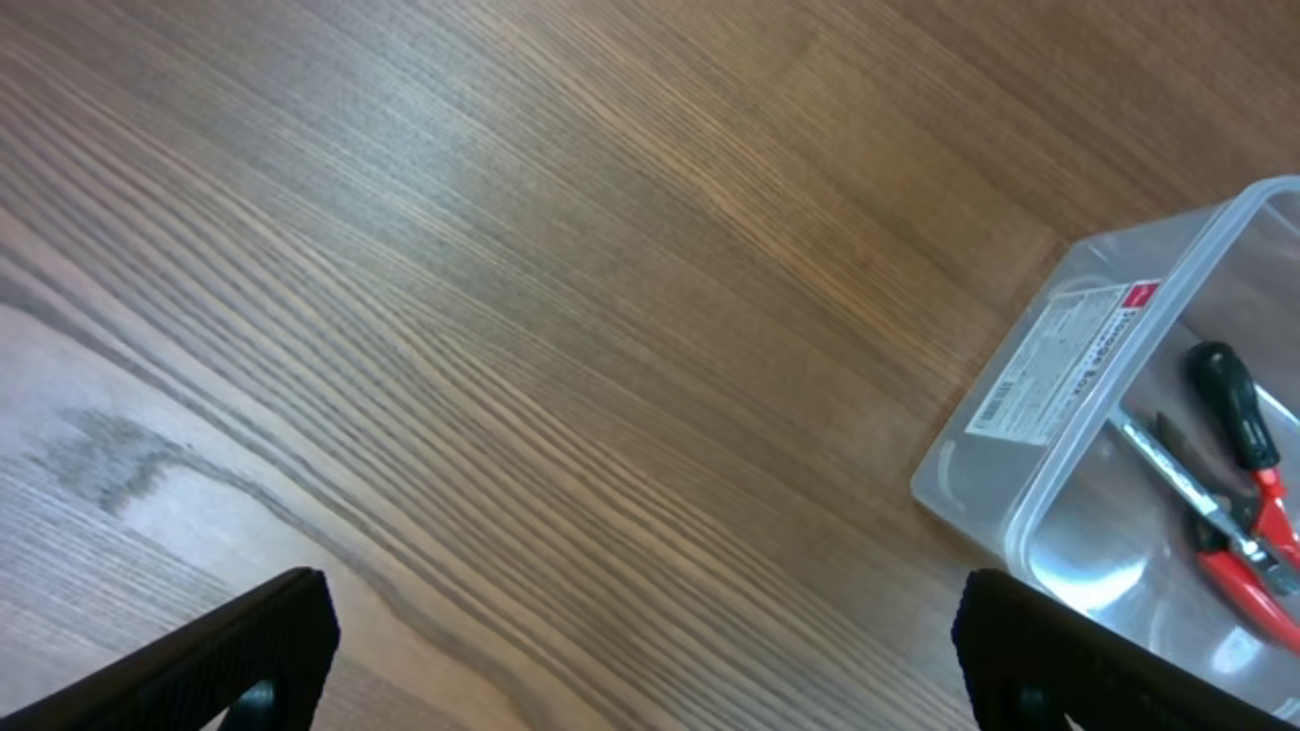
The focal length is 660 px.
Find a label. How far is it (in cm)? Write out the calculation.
Location: (1085, 321)
Edges: (1004, 439), (1108, 286)
Apparent span = sqrt((1108 - 1004)**2 + (439 - 286)**2) = 185 px
Real span ~ 7.9 cm
Depth = focal length * real span / apparent span = 660 * 7.9 / 185 = 28.2 cm
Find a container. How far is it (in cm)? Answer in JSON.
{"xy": [1030, 476], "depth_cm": 24.2}
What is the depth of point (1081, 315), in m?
0.28
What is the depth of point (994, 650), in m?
0.09
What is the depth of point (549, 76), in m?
0.30
